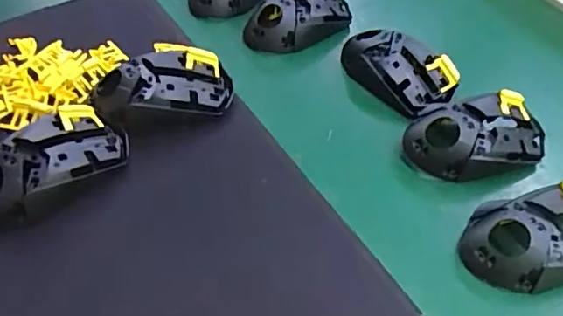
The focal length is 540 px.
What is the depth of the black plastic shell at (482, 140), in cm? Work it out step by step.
Endpoints: (404, 156), (537, 122)
True size ~ 11.1 cm
Size in the image = sqrt((537 - 404)**2 + (156 - 122)**2) = 137 px
Distance = focal length * true size / size in the image = 540 * 11.1 / 137 = 43.8 cm
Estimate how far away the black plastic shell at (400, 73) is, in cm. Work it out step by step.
Endpoints: (343, 45), (450, 100)
True size ~ 11.1 cm
Size in the image = sqrt((450 - 343)**2 + (100 - 45)**2) = 120 px
Distance = focal length * true size / size in the image = 540 * 11.1 / 120 = 50.0 cm
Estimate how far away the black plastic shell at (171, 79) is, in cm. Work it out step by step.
Endpoints: (93, 90), (234, 93)
True size ~ 11.6 cm
Size in the image = sqrt((234 - 93)**2 + (93 - 90)**2) = 141 px
Distance = focal length * true size / size in the image = 540 * 11.6 / 141 = 44.4 cm
